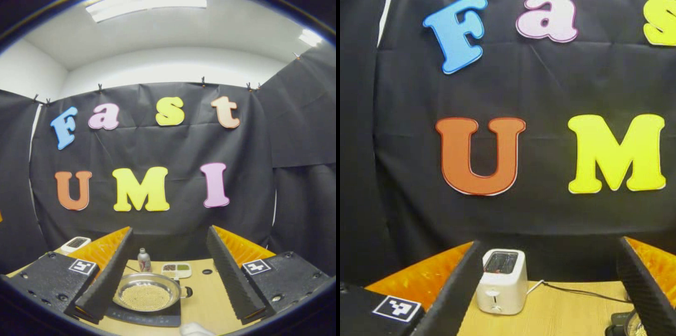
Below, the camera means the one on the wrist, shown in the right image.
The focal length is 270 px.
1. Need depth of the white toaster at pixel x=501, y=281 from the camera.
60.1 centimetres.
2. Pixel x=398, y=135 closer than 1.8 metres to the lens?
Yes.
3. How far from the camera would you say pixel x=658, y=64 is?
75.3 centimetres.
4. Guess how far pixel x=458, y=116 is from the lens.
89.3 centimetres.
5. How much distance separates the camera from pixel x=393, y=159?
91.8 centimetres.
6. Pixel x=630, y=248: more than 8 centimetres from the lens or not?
Yes.
